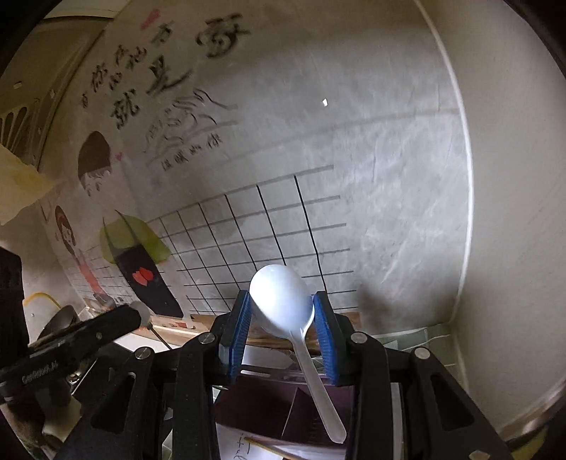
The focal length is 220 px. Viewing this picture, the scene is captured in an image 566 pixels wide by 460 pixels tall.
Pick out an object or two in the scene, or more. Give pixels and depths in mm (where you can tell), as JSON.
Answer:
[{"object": "white plastic spoon", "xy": [283, 301], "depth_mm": 134}, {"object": "dark box", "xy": [283, 414]}]

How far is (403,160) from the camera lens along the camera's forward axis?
0.168m

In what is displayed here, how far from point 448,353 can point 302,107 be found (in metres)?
0.344

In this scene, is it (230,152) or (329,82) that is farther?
(230,152)

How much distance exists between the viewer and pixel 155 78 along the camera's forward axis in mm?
174

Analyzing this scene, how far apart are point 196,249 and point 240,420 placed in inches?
9.68

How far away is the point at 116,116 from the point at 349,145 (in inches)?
12.55

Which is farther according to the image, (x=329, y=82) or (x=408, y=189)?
(x=408, y=189)

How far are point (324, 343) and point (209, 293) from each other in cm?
27.7

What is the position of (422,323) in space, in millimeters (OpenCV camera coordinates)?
(204, 121, 253)

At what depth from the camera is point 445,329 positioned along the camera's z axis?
231mm

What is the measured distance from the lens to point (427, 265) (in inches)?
8.32

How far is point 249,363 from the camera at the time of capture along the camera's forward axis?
0.336m

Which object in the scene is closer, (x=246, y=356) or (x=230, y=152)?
(x=230, y=152)

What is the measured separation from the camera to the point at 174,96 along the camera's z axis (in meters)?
0.184

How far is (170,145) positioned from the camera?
21.7 centimetres

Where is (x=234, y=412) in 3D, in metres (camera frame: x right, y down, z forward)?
(-0.063, 0.224, 0.215)

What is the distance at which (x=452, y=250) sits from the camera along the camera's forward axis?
0.193 meters
